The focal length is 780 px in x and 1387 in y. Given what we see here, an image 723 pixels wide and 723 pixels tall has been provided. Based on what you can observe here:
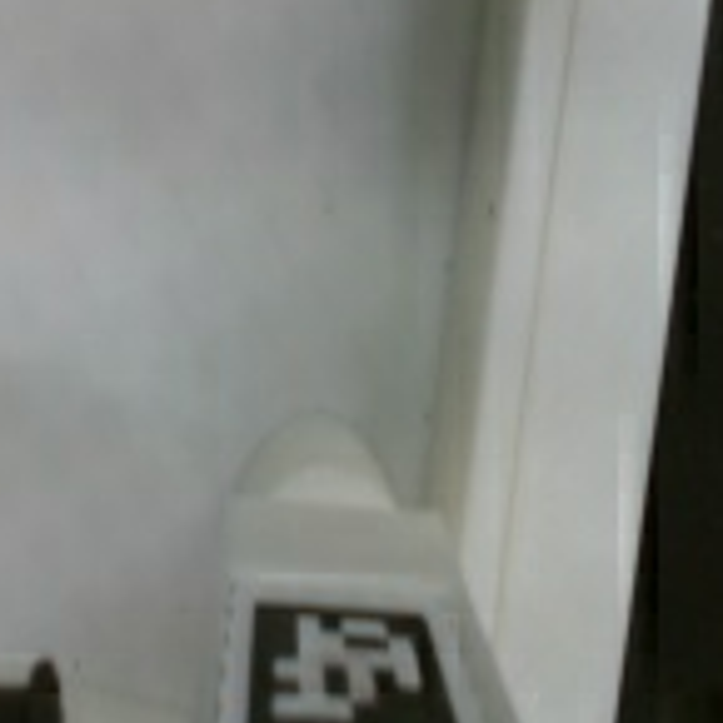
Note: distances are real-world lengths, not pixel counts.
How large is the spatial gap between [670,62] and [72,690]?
0.376ft

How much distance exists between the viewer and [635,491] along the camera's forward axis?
4.89 inches

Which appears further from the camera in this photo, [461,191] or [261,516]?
[461,191]

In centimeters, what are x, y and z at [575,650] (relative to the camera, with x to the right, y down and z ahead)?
(3.3, 2.5, 12.5)

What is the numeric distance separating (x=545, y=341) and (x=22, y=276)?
0.088m

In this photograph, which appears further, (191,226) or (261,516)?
(191,226)

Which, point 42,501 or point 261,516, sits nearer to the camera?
point 261,516

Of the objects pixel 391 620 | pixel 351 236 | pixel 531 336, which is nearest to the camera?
pixel 391 620

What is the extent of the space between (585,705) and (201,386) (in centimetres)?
7.0

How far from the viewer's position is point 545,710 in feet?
0.411

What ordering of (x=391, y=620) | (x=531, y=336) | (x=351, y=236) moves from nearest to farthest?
(x=391, y=620)
(x=531, y=336)
(x=351, y=236)

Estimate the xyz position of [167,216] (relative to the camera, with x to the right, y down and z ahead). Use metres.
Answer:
(-0.034, -0.014, 0.136)

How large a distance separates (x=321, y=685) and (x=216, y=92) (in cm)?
8.2

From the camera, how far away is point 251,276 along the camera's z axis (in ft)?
0.457

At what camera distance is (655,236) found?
121mm

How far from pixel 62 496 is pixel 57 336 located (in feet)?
0.053

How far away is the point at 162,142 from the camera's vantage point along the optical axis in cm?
13.5

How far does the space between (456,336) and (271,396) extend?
0.033m

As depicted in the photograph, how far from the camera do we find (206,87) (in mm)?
136

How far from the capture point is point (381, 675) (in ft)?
0.233

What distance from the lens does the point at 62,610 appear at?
0.456ft

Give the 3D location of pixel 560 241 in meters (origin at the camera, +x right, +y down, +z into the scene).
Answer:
(0.030, -0.010, 0.120)

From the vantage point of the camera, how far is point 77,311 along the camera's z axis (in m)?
0.136
